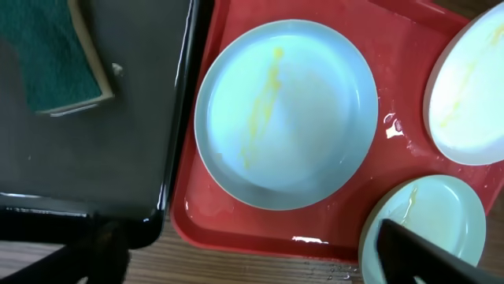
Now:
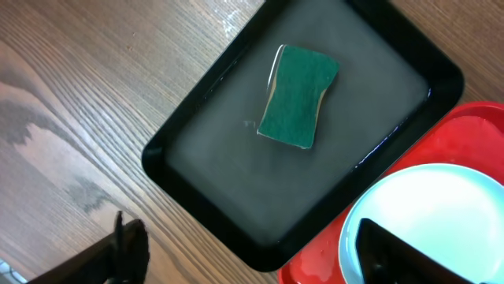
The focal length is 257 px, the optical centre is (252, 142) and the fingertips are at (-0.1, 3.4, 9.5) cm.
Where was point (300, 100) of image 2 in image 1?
[46, 49]
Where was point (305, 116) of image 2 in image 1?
[68, 63]
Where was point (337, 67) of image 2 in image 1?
out of view
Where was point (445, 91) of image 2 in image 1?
out of view
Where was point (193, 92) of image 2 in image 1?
out of view
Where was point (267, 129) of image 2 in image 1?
[38, 103]
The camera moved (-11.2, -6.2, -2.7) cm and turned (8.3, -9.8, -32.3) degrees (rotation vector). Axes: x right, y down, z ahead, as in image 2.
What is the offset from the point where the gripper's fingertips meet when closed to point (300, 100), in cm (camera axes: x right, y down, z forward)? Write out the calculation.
Match in image 1: (46, 49)
Lens distortion: small
Without the rotation = (46, 49) rotated by (-8.3, 9.8, 32.3) degrees = (175, 24)
Shift in x = 175 - 300 = -125 px
Pixels from centre = 175 - 252 = -77 px
Depth = (focal length × move right - pixels from centre × move ahead) / shift = (257 × (-11.2) - (-77) × (-2.7)) / (-125) = (-2878.4 - 207.9) / (-125) = -3086.3 / (-125) = 24.7 cm
Right of the camera = (x - centre x) × depth / focal length = (300 - 252) × 24.7 / 257 = 4.6 cm
Down from the camera = (y - centre y) × depth / focal length = (100 - 142) × 24.7 / 257 = -4.0 cm
Offset = (right, down, depth) - fingertips = (4.6, -4.0, 24.7) - (-0.1, 3.4, 9.5) = (4.7, -7.4, 15.2) cm
Between the fingers? no
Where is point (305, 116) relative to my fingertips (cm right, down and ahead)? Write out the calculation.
Match in image 1: (68, 63)
Lens distortion: small
Without the rotation = (68, 63) rotated by (-8.3, 9.8, 32.3) degrees = (183, 42)
Shift in x = 183 - 305 = -122 px
Pixels from centre = 183 - 252 = -69 px
Depth = (focal length × move right - pixels from centre × move ahead) / shift = (257 × (-11.2) - (-69) × (-2.7)) / (-122) = (-2878.4 - 186.3) / (-122) = -3064.7 / (-122) = 25.1 cm
Right of the camera = (x - centre x) × depth / focal length = (305 - 252) × 25.1 / 257 = 5.2 cm
Down from the camera = (y - centre y) × depth / focal length = (116 - 142) × 25.1 / 257 = -2.5 cm
Offset = (right, down, depth) - fingertips = (5.2, -2.5, 25.1) - (-0.1, 3.4, 9.5) = (5.3, -5.9, 15.6) cm
Between the fingers? no
